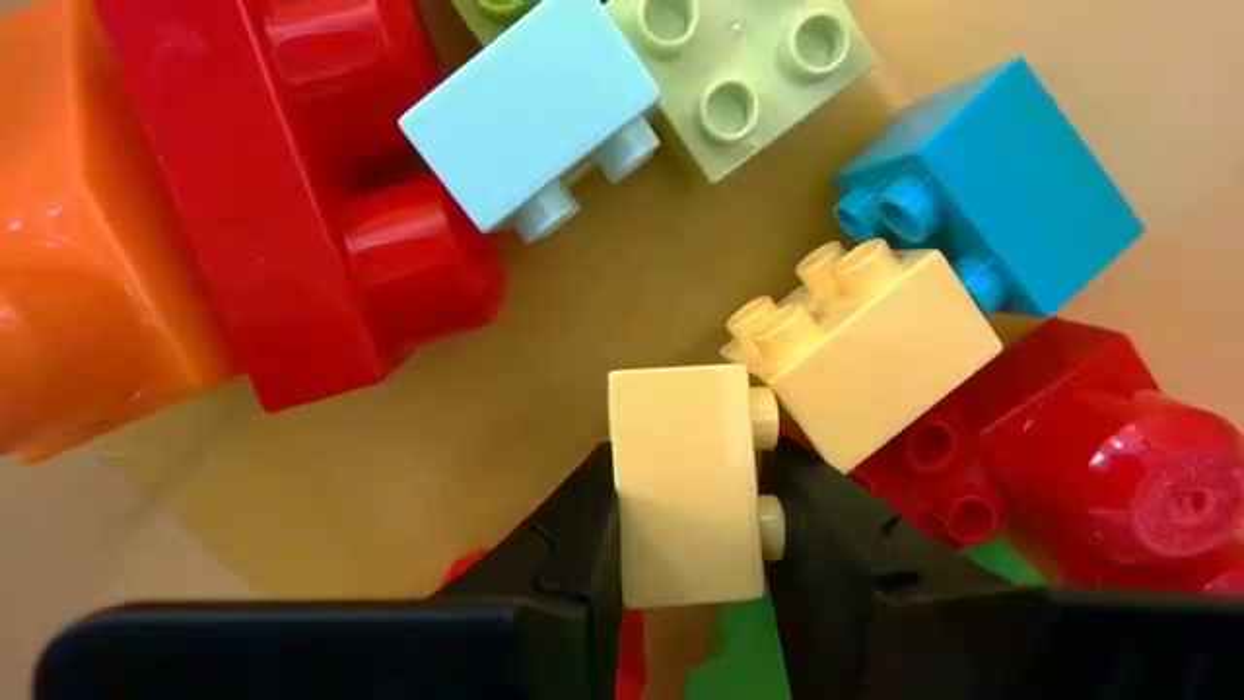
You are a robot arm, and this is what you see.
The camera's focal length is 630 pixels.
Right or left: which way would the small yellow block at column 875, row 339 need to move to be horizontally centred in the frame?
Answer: Left.
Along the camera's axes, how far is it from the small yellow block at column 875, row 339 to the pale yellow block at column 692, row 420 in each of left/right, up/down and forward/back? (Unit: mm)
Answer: Left 28 mm; down 11 mm; back 7 mm.
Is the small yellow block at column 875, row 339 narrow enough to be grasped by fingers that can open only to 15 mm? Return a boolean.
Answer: False
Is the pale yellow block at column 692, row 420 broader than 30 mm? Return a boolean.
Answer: False
